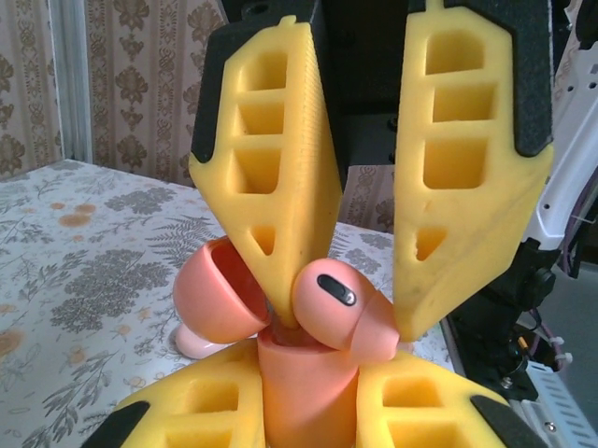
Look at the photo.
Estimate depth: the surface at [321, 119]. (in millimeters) 91 millimeters
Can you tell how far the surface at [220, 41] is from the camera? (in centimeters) 8.6 centimeters
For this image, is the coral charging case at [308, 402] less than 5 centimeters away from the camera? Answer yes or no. no
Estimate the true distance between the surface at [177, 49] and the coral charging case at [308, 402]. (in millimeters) 747 millimeters
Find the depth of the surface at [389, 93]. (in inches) 4.5 inches
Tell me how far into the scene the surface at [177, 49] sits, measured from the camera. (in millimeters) 676 millimeters
